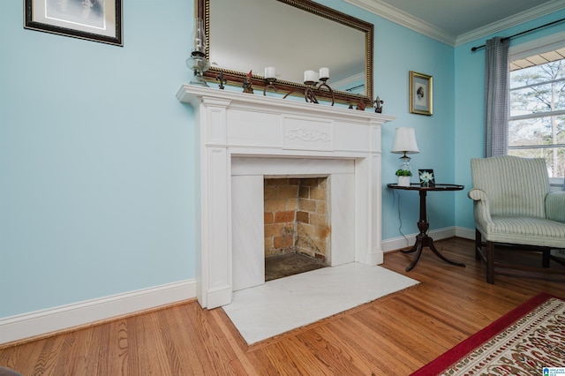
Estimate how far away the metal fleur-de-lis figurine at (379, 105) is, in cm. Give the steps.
Opposite edges: (378, 95), (375, 112)
True size ≈ 16.7 cm
Apparent size = √((378 - 375)² + (112 - 95)²) = 17 px
Focal length ≈ 270 px
Distance = focal length · true size / apparent size = 270 · 16.7 / 17 = 265.2 cm
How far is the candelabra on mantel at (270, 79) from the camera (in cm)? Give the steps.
Opposite edges: (266, 67), (265, 95)
True size ≈ 22.0 cm
Apparent size = √((266 - 265)² + (95 - 67)²) = 28 px
Distance = focal length · true size / apparent size = 270 · 22.0 / 28 = 212.1 cm
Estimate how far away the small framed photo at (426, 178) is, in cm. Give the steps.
Opposite edges: (426, 168), (426, 186)
True size ≈ 16.6 cm
Apparent size = 186 - 168 = 18 px
Distance = focal length · true size / apparent size = 270 · 16.6 / 18 = 249.0 cm
